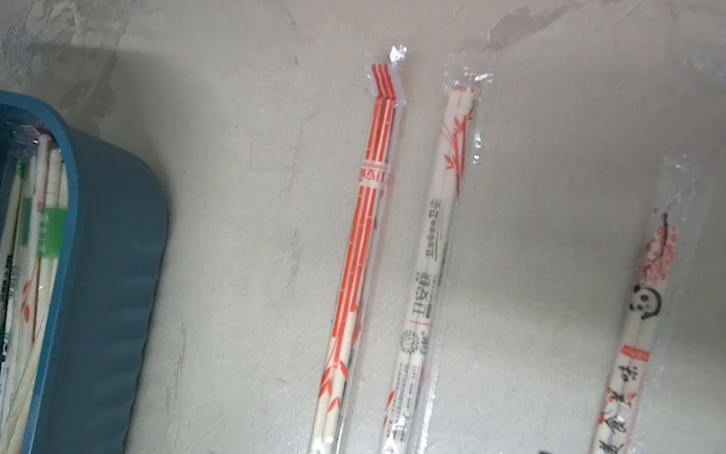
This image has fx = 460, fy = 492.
From the lens, the spot at (591, 27) is about 19 centimetres away.
From the lens, the spot at (484, 32) is about 21 centimetres away.
From the lens, the spot at (536, 283) is about 19 centimetres away.
From the lens, the spot at (696, 432) is about 16 centimetres away.
From the lens, the spot at (460, 297) is about 20 centimetres away.
From the lens, the spot at (509, 346) is about 19 centimetres away.
The spot at (73, 18) lies at roughly 31 centimetres from the camera.
Measured in 3D, the distance from the spot at (484, 32) to the spot at (536, 283) is 11 centimetres.
